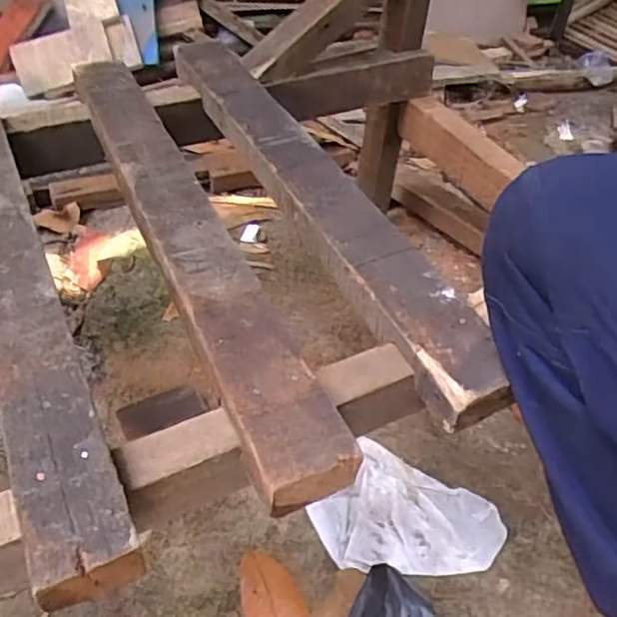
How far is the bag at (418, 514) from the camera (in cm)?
71.9
